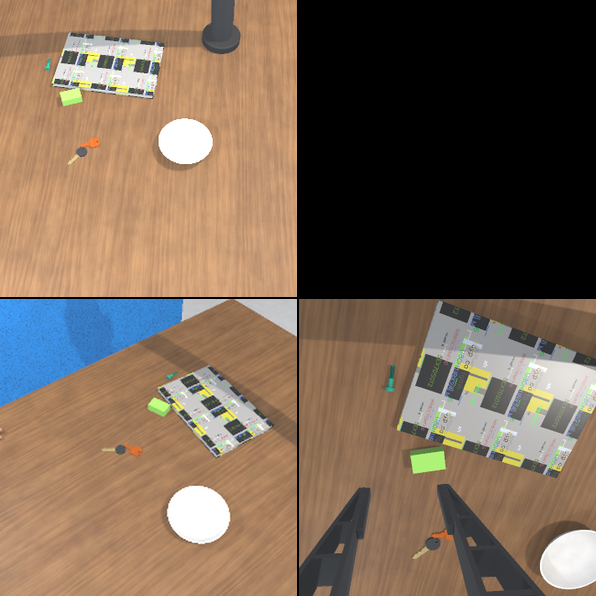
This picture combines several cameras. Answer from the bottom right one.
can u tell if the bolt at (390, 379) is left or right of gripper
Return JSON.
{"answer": "left"}
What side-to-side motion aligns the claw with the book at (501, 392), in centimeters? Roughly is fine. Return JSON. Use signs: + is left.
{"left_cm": -12}
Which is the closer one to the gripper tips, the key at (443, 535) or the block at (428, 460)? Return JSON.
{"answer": "block"}
